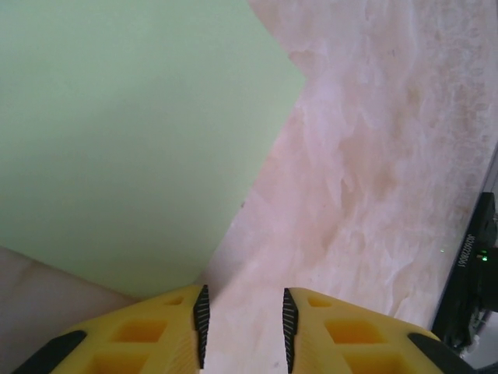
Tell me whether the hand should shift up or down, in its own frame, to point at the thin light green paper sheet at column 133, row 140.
Up.
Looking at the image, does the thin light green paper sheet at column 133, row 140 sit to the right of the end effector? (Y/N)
N.
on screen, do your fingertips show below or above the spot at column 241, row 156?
Below.
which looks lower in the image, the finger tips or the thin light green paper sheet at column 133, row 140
The finger tips.
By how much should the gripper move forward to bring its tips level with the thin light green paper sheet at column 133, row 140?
0.4 inches.
